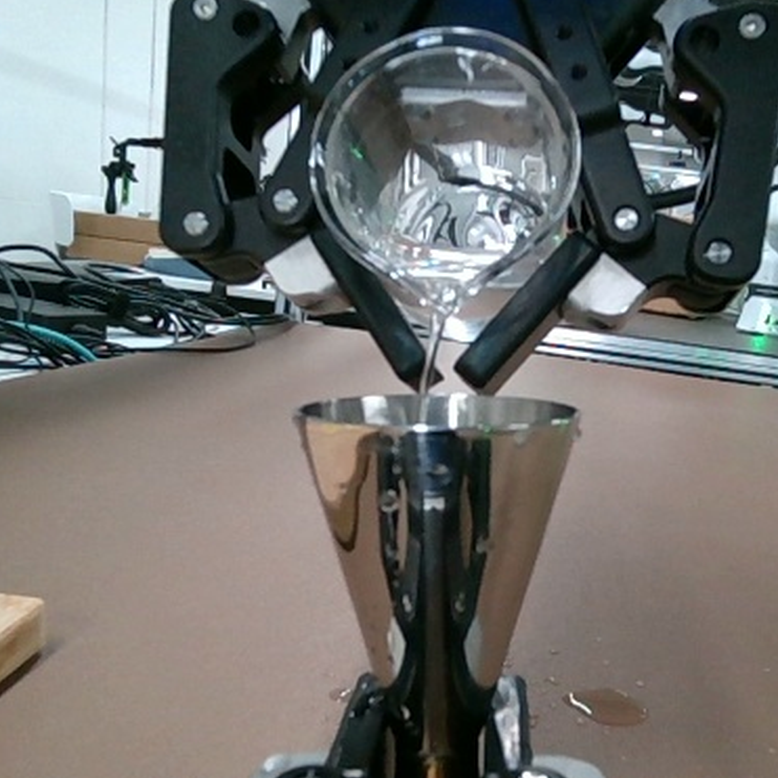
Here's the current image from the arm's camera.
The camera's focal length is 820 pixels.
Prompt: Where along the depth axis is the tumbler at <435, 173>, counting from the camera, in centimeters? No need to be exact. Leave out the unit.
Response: 18

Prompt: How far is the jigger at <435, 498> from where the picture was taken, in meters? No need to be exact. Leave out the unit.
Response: 0.11

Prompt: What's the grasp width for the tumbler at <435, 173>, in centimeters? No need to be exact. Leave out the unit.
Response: 6

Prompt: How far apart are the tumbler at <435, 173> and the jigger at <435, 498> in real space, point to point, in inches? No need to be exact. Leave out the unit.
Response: 4

